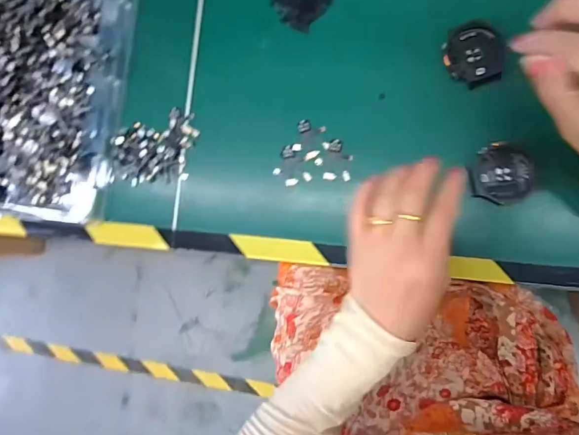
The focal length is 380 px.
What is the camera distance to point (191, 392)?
121.7cm

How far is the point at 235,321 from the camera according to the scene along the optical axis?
1171 mm

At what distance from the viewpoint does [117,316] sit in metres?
1.32

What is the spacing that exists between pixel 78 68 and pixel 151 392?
3.541ft

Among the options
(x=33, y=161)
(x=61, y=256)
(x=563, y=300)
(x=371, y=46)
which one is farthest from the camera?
(x=61, y=256)

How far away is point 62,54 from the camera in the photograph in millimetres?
402

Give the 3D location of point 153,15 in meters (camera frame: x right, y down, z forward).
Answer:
(-0.136, -0.209, 0.407)

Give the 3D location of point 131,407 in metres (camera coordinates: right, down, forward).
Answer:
(-0.448, 0.550, 1.240)

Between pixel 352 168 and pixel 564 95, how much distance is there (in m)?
0.20

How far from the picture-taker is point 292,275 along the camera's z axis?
504 mm

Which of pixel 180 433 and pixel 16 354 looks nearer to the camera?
pixel 180 433

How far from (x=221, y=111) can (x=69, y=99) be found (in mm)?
148

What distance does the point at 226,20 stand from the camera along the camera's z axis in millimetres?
362

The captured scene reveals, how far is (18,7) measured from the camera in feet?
1.34

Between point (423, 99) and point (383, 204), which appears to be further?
point (423, 99)

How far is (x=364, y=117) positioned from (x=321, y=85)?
5.3 centimetres

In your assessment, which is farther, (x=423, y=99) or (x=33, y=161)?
(x=33, y=161)

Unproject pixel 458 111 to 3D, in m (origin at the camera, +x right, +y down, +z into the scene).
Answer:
(0.166, -0.104, 0.348)

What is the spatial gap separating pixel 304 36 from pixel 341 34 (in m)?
0.04

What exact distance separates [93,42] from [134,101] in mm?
66

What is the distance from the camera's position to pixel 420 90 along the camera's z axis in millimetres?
357

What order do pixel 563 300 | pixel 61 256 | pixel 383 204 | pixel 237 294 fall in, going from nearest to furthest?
pixel 383 204, pixel 563 300, pixel 237 294, pixel 61 256

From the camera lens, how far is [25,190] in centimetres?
40.3
